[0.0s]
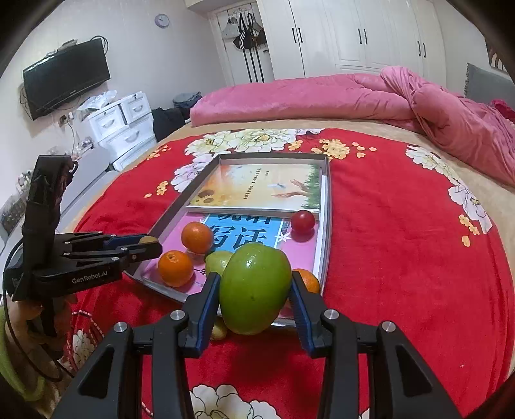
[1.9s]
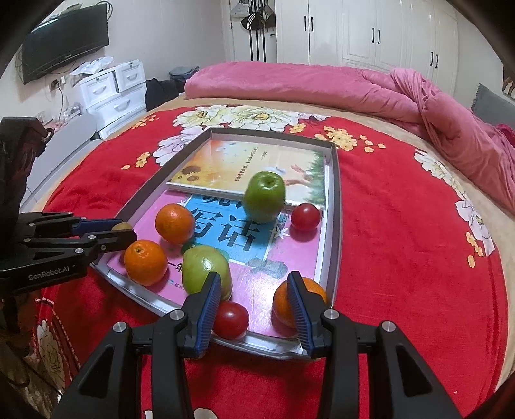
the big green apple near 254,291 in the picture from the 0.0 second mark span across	0.036 metres
